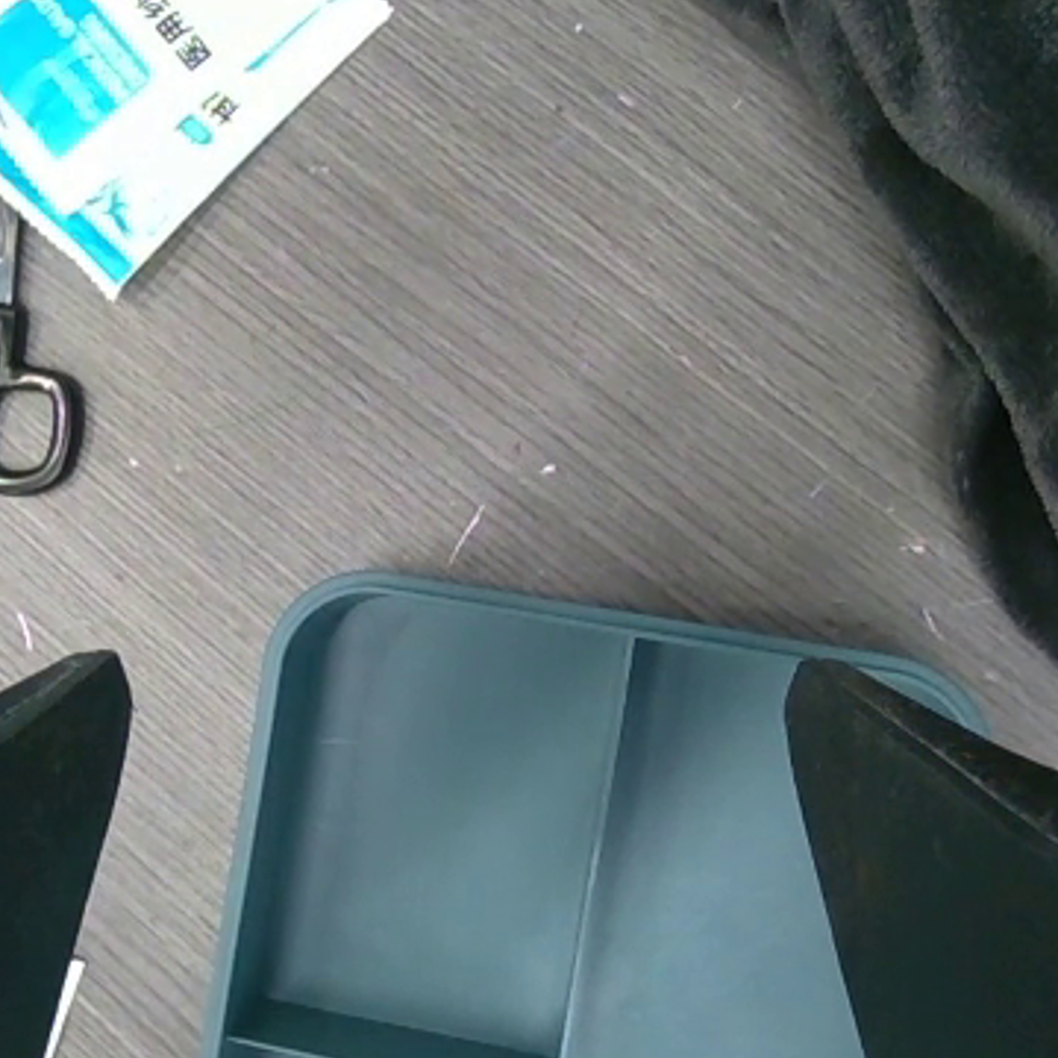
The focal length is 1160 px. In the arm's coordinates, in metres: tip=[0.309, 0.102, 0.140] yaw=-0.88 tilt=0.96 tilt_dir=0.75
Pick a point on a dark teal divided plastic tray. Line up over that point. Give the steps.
Dark teal divided plastic tray: at (527, 1000)
Where the gripper would land: (504, 663)
Gap right in the image: about 0.005 m
Gap up in the image: about -0.079 m
Image right, in the arm's axes = (cos(yaw), sin(yaw)) = (cos(-0.88), sin(-0.88)) = (0.637, -0.771)
Image up, in the arm's axes = (-sin(yaw), cos(yaw)) = (0.771, 0.637)
Move = gap right * image right + gap up * image up = 0.005 * (0.637, -0.771) + (-0.079) * (0.771, 0.637) = (-0.058, -0.054) m
New position = tip + move = (0.309, 0.102) + (-0.058, -0.054) = (0.251, 0.048) m
Length of the move = sqrt((-0.058)^2 + (-0.054)^2) = 0.079 m
Lined up already (within 0.02 m)? 0.079 >= 0.02, so no
